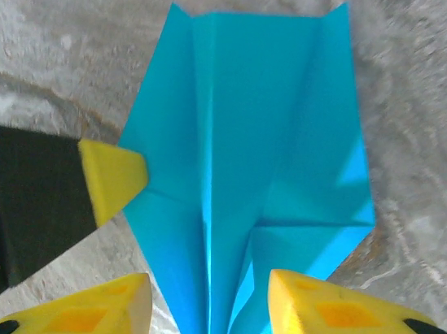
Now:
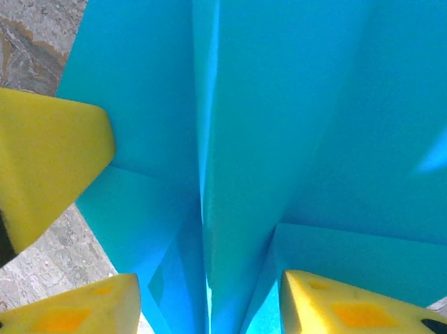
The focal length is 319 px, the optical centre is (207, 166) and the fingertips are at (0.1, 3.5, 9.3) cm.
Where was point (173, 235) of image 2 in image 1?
[183, 237]
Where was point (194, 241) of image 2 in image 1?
[198, 241]
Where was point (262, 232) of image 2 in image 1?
[244, 229]
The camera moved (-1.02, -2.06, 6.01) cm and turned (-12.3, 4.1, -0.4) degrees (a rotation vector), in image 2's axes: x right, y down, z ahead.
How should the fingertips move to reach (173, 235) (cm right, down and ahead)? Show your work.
In image 1: (183, 237)
Lens distortion: small
Corrected for the turn = (183, 237) rotated by (12.3, -4.1, 0.4) degrees = (160, 167)
Disparity in y = 167 − 235 = -68 px
Pixels from centre = 167 − 166 = 1 px
Depth = (focal length × move down − pixels from centre × move ahead) / disparity = (319 × (-2.06) − 1 × 6.01) / (-68) = (-657.14 − 6.01) / (-68) = -663.15 / (-68) = 9.8 cm
Right of the camera = (x − centre x) × depth / focal length = (173 − 207) × 9.8 / 319 = -1.0 cm
Down from the camera = (y − centre y) × depth / focal length = (235 − 166) × 9.8 / 319 = 2.1 cm
Offset = (right, down, depth) − fingertips = (-1.0, 2.1, 9.8) − (0.1, 3.5, 9.3) = (-1.1, -1.4, 0.5) cm
If I closed now, would that point be between the fingertips? maybe
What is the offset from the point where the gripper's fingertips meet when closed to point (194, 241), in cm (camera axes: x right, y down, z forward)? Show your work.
In image 1: (198, 241)
Lens distortion: small
Corrected for the turn = (198, 241) rotated by (12.3, -4.1, 0.4) degrees = (175, 171)
Disparity in y = 171 − 241 = -70 px
Pixels from centre = 171 − 166 = 5 px
Depth = (focal length × move down − pixels from centre × move ahead) / disparity = (319 × (-2.06) − 5 × 6.01) / (-70) = (-657.14 − 30.05) / (-70) = -687.19 / (-70) = 9.8 cm
Right of the camera = (x − centre x) × depth / focal length = (194 − 207) × 9.8 / 319 = -0.4 cm
Down from the camera = (y − centre y) × depth / focal length = (241 − 166) × 9.8 / 319 = 2.3 cm
Offset = (right, down, depth) − fingertips = (-0.4, 2.3, 9.8) − (0.1, 3.5, 9.3) = (-0.5, -1.2, 0.5) cm
If I closed now, would that point be between the fingertips? maybe
